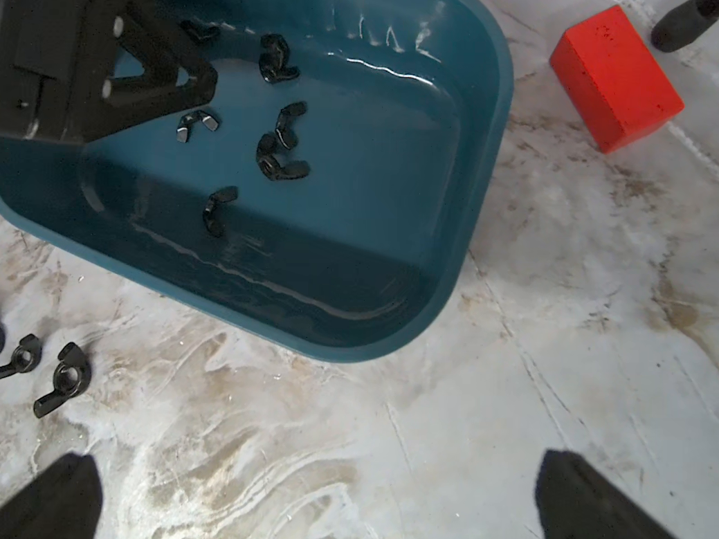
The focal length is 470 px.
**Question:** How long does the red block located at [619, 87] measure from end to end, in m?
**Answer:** 0.059 metres.

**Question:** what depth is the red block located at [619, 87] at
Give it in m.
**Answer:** 0.220 metres.

